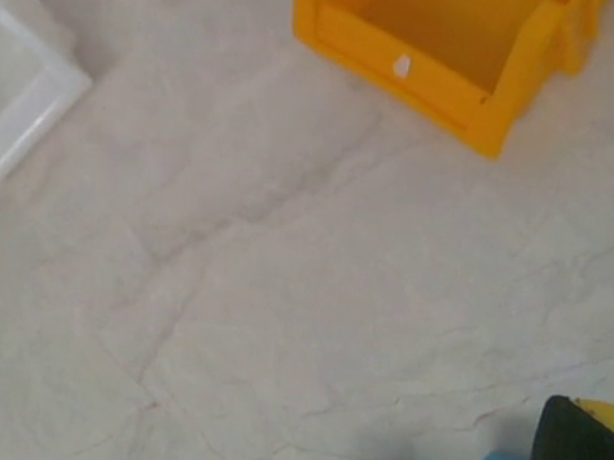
Relative to the camera, is the spot at pixel (x=481, y=454) nearer than the spot at pixel (x=198, y=347)?
Yes.
Depth ordering question: the spot at pixel (x=461, y=36) in front of the spot at pixel (x=159, y=216) relative to the camera?
Yes.
Does the gap between the lens and the spot at pixel (x=606, y=280) exceed 200 millimeters?
Yes.
Which sits further from the lens, the spot at pixel (x=385, y=443) or the spot at pixel (x=21, y=74)?
The spot at pixel (x=21, y=74).
Calculate the distance from the spot at pixel (x=461, y=36) to the spot at pixel (x=159, y=216). A rough figure will do.
193 millimeters.
